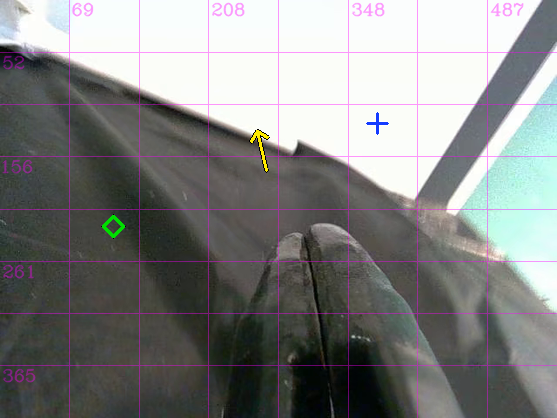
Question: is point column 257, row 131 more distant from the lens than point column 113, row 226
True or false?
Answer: true

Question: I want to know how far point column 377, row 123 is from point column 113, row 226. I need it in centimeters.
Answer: That's roughly 53.4 centimetres.

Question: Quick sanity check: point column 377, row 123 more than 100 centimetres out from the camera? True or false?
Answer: false

